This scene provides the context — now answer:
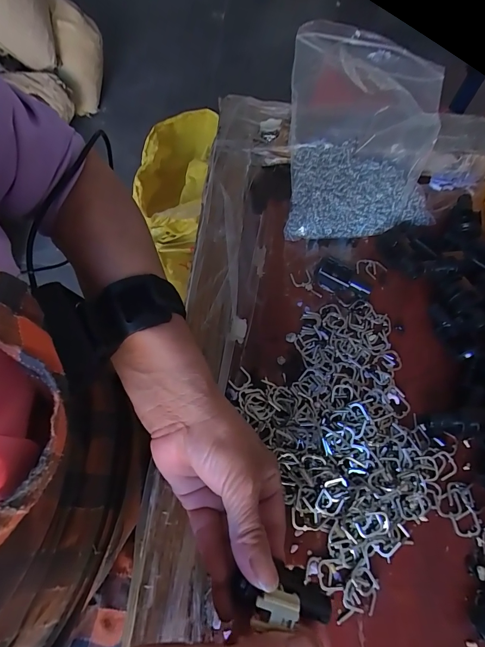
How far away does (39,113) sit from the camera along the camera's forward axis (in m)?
0.205

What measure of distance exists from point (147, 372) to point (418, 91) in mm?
451

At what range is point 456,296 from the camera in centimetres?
30.0

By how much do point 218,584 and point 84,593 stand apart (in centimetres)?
15.8

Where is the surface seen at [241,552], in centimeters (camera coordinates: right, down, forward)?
(-0.1, 11.8, 17.4)

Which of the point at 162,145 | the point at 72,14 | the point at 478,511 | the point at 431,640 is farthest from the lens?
the point at 72,14

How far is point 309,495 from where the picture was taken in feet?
0.836

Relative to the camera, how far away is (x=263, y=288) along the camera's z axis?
1.093ft

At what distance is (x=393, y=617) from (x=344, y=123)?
44.0 cm

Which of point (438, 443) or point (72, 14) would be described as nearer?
point (438, 443)

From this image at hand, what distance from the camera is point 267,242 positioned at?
1.164ft

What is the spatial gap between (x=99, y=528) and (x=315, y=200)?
352mm

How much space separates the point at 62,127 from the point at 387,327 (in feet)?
0.975

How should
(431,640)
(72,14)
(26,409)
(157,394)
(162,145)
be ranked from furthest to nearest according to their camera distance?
(72,14) → (162,145) → (431,640) → (157,394) → (26,409)

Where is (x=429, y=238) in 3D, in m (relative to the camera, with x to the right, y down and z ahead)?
(0.183, -0.083, 0.333)

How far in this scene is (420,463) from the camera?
265 mm

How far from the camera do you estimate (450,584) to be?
0.778 ft

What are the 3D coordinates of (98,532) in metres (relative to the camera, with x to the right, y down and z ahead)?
(-0.114, 0.166, 0.270)

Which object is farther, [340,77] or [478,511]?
[340,77]

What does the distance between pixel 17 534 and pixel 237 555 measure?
107mm

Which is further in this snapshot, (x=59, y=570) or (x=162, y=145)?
(x=162, y=145)

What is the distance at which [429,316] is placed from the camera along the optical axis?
1.004ft

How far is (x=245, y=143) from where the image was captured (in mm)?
388
